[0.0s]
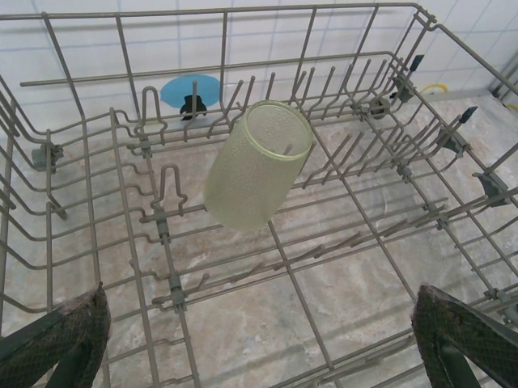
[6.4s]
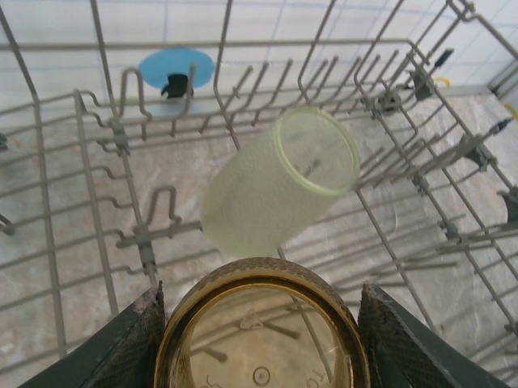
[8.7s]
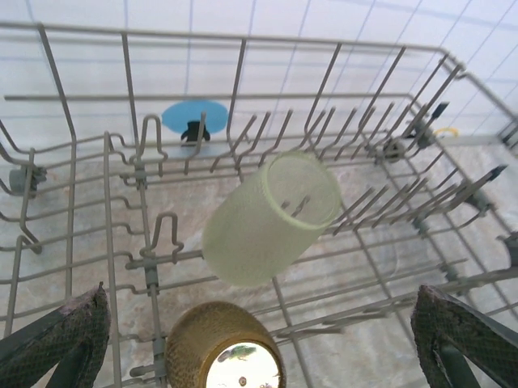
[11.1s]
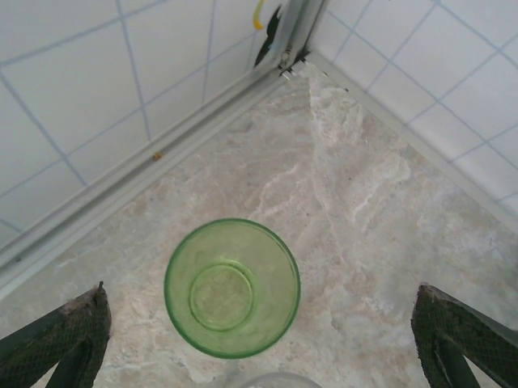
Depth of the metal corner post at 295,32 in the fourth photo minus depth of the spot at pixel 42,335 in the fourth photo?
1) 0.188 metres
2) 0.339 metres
2)
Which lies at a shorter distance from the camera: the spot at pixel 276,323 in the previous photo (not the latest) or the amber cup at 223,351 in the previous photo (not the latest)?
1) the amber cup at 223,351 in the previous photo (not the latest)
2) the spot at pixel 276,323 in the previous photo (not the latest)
1)
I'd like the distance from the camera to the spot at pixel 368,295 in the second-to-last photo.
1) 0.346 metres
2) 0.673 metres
1)
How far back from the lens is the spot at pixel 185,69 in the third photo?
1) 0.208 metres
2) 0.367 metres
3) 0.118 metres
2)
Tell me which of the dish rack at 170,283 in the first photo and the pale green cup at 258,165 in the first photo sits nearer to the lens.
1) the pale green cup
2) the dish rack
1)
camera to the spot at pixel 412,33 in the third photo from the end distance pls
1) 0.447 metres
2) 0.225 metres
1)
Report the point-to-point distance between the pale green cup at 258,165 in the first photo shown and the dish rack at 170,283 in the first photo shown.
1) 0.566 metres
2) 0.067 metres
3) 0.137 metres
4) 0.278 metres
3)
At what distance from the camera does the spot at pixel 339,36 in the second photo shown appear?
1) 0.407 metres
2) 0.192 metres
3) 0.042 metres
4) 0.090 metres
1)
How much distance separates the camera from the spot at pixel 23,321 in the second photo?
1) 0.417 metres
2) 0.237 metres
2)
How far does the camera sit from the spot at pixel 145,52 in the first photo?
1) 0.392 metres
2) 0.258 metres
1)
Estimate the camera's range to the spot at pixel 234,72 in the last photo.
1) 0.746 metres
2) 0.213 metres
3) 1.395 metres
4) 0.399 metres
4)
